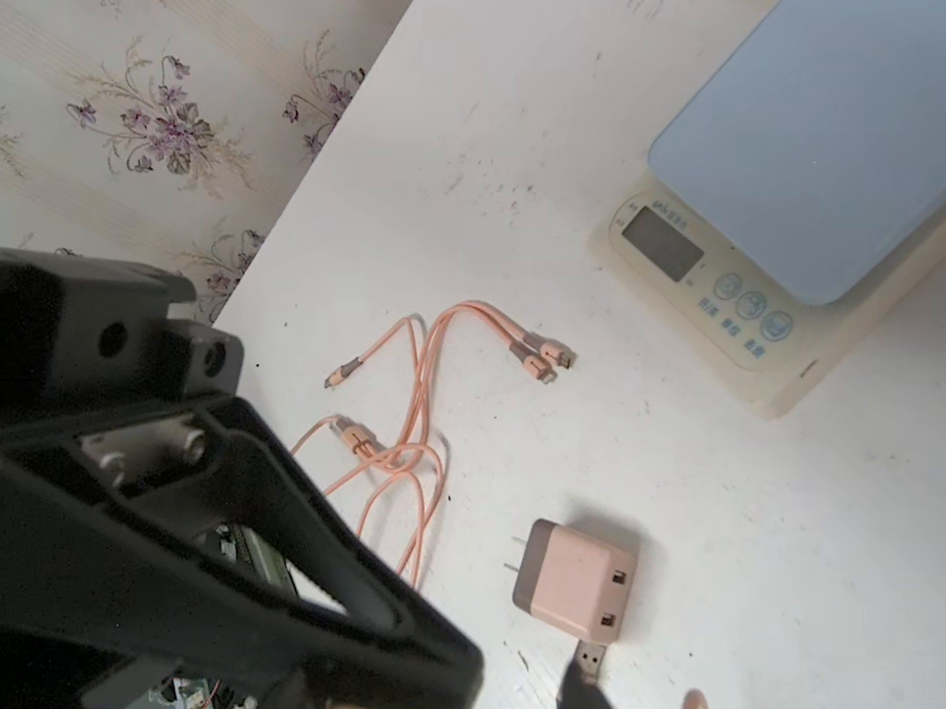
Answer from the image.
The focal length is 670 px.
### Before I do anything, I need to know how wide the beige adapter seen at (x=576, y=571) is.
about 4.9 centimetres

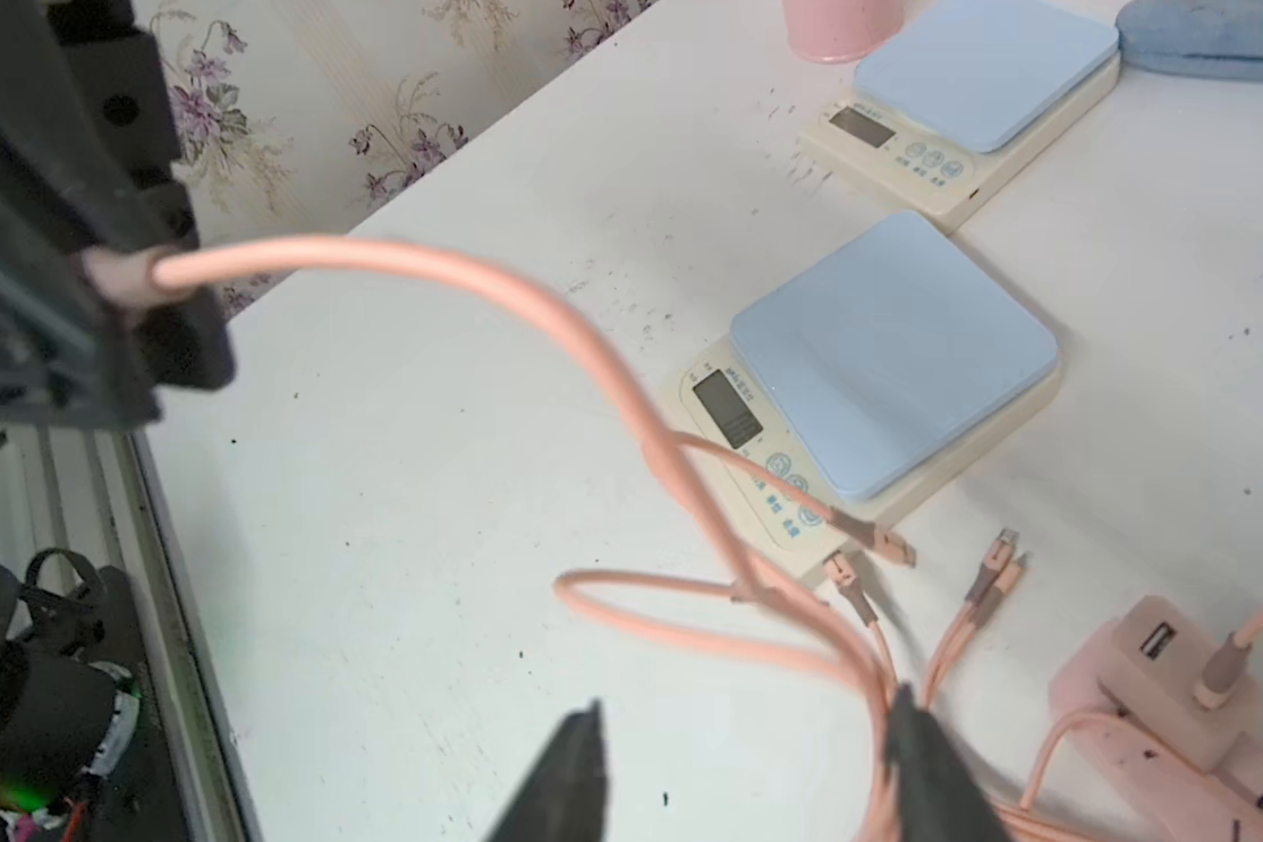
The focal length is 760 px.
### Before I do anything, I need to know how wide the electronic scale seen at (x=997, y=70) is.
about 17.3 centimetres

